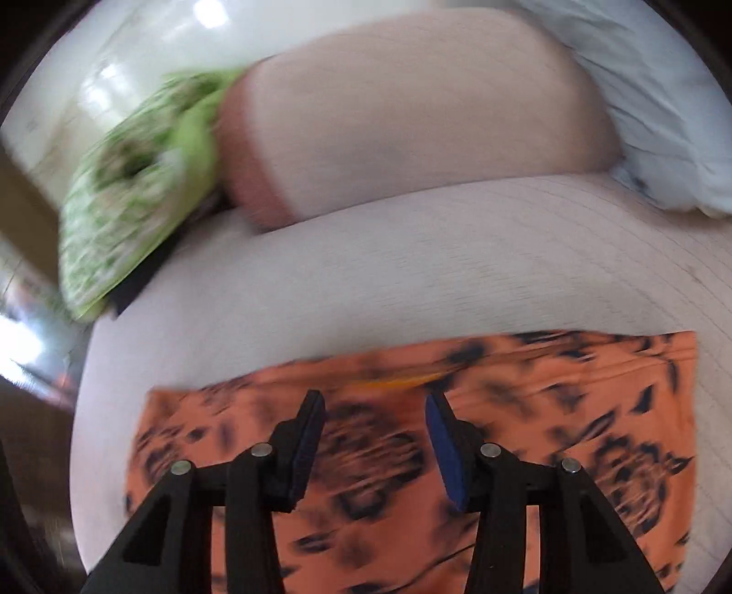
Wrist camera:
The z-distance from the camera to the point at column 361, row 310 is 225 mm.
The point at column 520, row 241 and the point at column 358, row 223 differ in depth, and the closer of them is the point at column 520, row 241.
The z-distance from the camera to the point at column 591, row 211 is 198 mm.
